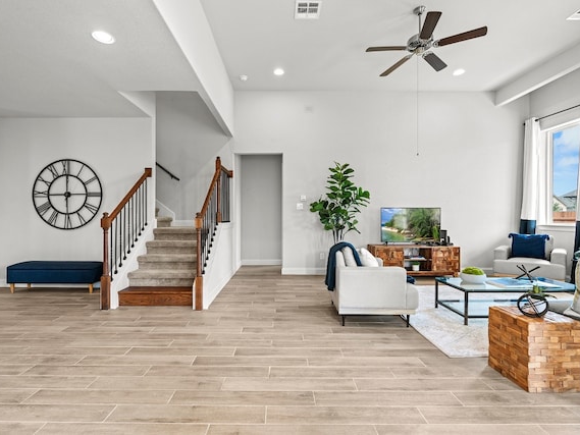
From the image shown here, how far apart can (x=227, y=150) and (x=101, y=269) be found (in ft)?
10.7

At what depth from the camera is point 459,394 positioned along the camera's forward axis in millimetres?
2452

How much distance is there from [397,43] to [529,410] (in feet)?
15.9

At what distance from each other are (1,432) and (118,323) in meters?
2.06

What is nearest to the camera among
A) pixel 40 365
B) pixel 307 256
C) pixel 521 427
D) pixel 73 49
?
pixel 521 427

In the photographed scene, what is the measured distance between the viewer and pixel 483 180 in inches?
298

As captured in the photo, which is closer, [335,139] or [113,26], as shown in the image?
[113,26]

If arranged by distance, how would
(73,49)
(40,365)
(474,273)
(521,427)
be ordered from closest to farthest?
(521,427)
(40,365)
(73,49)
(474,273)

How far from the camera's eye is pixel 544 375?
2463 millimetres

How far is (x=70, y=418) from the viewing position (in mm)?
2121

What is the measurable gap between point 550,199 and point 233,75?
6278 millimetres

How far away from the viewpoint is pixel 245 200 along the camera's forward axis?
8613 mm

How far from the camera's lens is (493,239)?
755 centimetres

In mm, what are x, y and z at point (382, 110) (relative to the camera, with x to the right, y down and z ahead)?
(1857, -2150, 7465)

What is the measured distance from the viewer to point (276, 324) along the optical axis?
3.98 meters

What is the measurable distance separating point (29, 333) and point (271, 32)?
4578 mm

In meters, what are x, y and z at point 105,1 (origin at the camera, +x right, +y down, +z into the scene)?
(-1.36, -1.59, 2.67)

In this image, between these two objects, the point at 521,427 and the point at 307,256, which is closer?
the point at 521,427

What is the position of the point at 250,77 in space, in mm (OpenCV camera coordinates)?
(-727, -2536, 6677)

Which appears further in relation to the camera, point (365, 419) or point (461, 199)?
point (461, 199)

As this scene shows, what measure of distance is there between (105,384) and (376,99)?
6.79m

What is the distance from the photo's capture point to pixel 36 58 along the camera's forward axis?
12.3 ft

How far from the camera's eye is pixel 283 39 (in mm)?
5195
